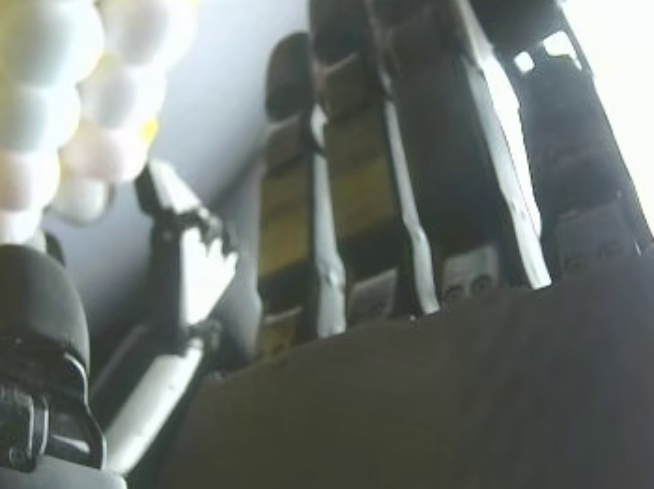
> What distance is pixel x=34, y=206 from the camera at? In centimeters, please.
28.6 cm
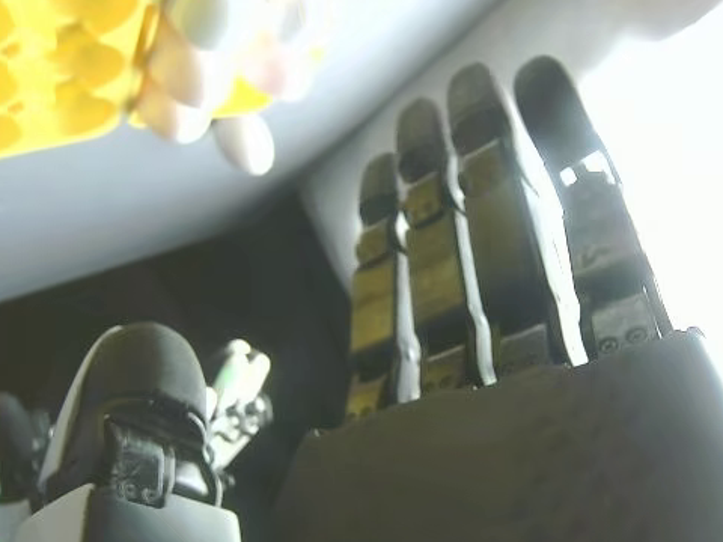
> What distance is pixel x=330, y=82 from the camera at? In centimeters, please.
44.5 cm
